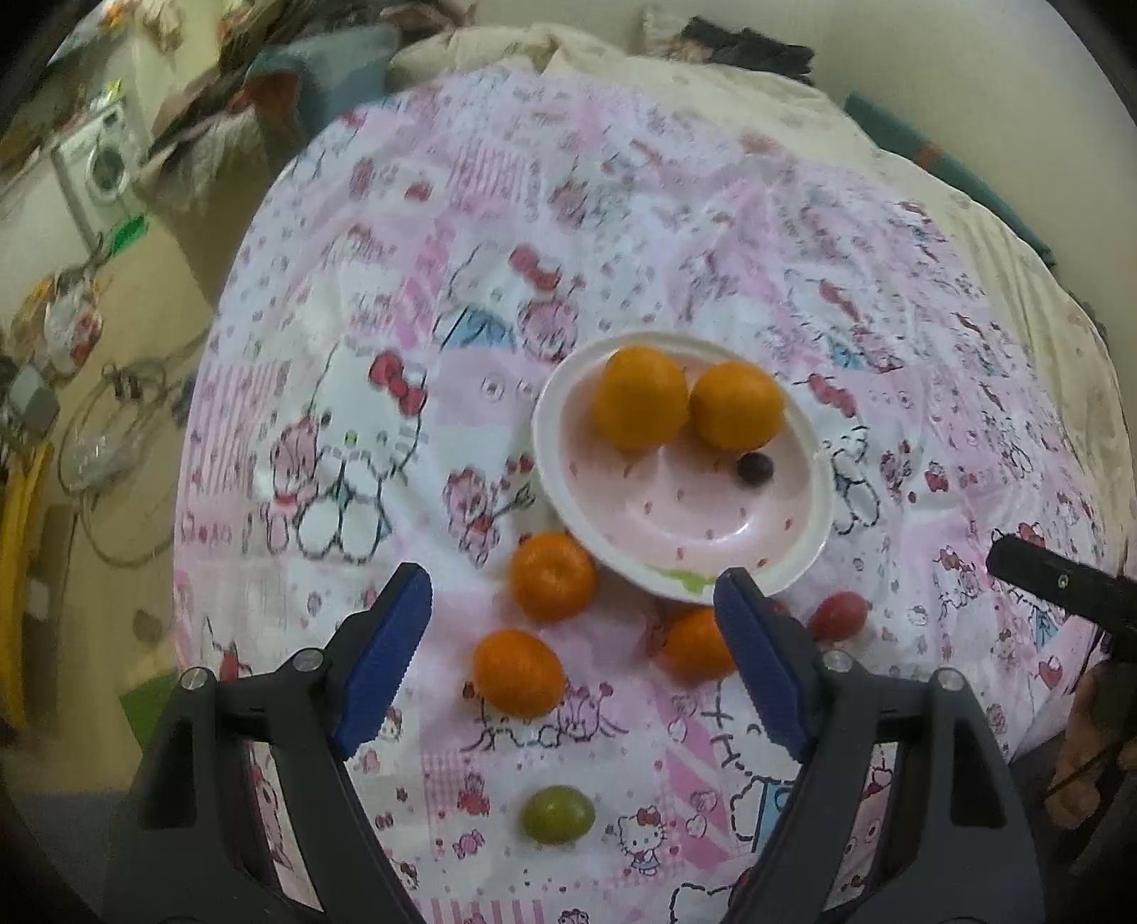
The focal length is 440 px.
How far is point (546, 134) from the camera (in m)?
0.441
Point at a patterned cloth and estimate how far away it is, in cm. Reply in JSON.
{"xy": [467, 229], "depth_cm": 35.5}
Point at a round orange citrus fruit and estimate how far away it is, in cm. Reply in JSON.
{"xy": [641, 392], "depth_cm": 23.7}
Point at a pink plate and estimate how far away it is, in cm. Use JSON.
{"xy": [669, 517], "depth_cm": 25.2}
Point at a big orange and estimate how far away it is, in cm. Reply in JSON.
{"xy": [551, 569], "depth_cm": 19.7}
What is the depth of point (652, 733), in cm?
18.4
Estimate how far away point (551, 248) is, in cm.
35.4
